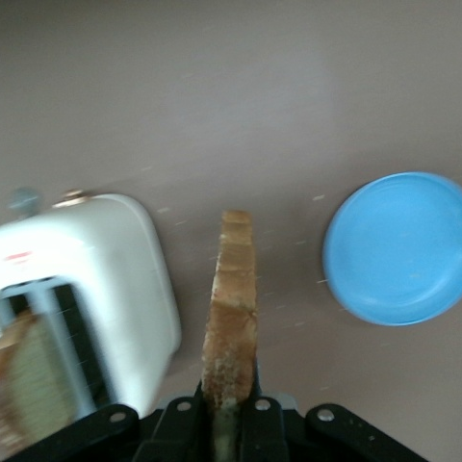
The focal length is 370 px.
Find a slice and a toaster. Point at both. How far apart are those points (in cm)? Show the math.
Slice: pixel (234, 308), depth ≈ 13.6 cm
Toaster: pixel (127, 279), depth ≈ 35.7 cm
Difference in the image plane ≈ 11.6 cm
Depth difference = 35.7 - 13.6 = 22.1 cm
Distance = sqrt(difference in the image plane^2 + depth difference^2) = sqrt(11.6^2 + 22.1^2) = 25.0 cm
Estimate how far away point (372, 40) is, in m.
0.435
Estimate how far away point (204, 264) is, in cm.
48.5
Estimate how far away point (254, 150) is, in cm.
45.7
